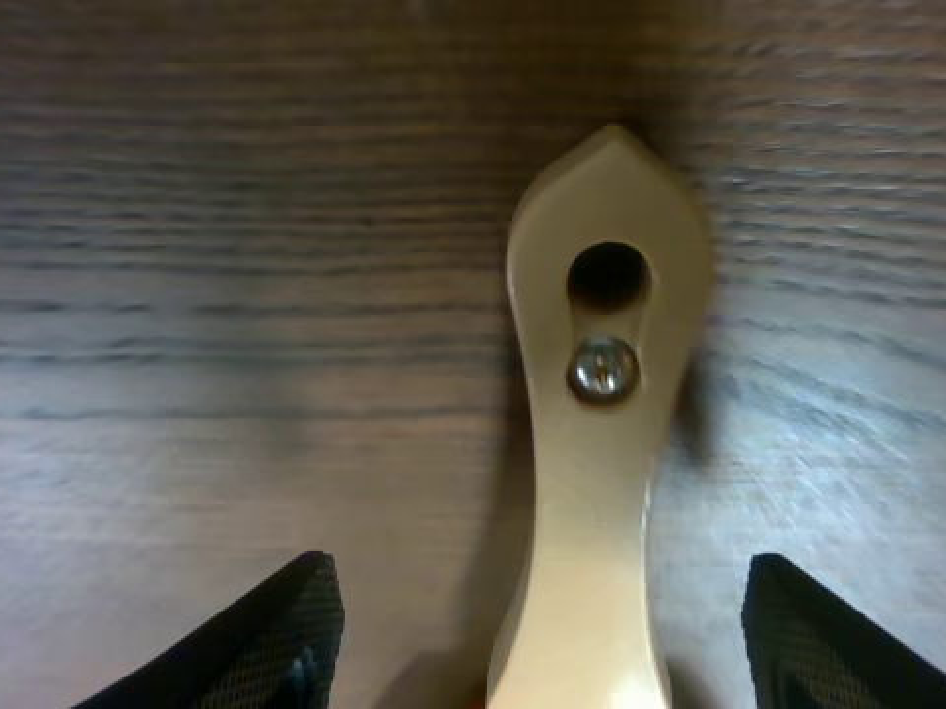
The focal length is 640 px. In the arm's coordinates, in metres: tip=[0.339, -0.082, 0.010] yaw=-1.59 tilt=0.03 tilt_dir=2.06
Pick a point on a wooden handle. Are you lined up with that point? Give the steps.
Wooden handle: pixel (598, 292)
Spot straight below the gripper: (538, 564)
Gap right in the image: about 0.007 m
Gap up in the image: about 0.043 m
Image right, in the arm's axes = (cos(yaw), sin(yaw)) = (cos(-1.59), sin(-1.59)) = (-0.019, -1.000)
Image up, in the arm's axes = (-sin(yaw), cos(yaw)) = (1.000, -0.019)
Move = gap right * image right + gap up * image up = 0.007 * (-0.019, -1.000) + 0.043 * (1.000, -0.019) = (0.043, -0.008) m
Goal = tip + move = (0.339, -0.082) + (0.043, -0.008) = (0.382, -0.090) m
Length of the move = sqrt(0.043^2 + (-0.008)^2) = 0.044 m
Lined up (within 0.02 m)? 0.044 >= 0.02, so no
